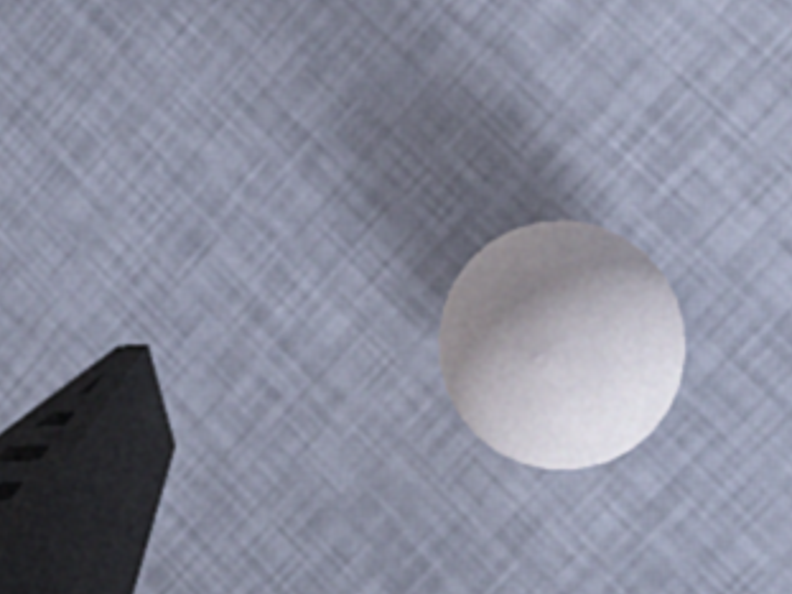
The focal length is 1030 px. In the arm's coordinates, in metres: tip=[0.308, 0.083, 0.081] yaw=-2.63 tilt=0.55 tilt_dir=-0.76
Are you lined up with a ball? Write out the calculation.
Ball: at (561, 345)
Spot straight below the gripper: (555, 351)
Error right in the image ≈ 0.000 m
Error up in the image ≈ 0.001 m
Image right, in the arm's axes = (cos(yaw), sin(yaw)) = (cos(-2.63), sin(-2.63)) = (-0.872, -0.490)
Image up, in the arm's axes = (-sin(yaw), cos(yaw)) = (0.490, -0.872)
Move = error right * image right + error up * image up = 0.000 * (-0.872, -0.490) + 0.001 * (0.490, -0.872) = (0.000, -0.001) m
New position = tip + move = (0.308, 0.083) + (0.000, -0.001) = (0.308, 0.082) m
Length of the move = sqrt(0.000^2 + (-0.001)^2) = 0.001 m
Lined up (within 0.02 m)? 0.001 < 0.02, so yes
